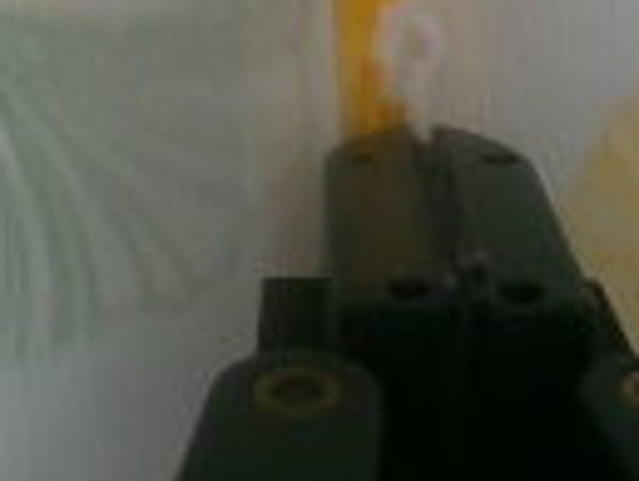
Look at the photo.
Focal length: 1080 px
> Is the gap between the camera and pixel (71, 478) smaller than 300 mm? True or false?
True
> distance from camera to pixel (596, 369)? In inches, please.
3.0
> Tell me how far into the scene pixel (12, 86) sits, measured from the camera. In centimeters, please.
11.5
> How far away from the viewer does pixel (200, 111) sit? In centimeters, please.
10.5
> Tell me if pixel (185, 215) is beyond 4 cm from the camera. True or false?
True
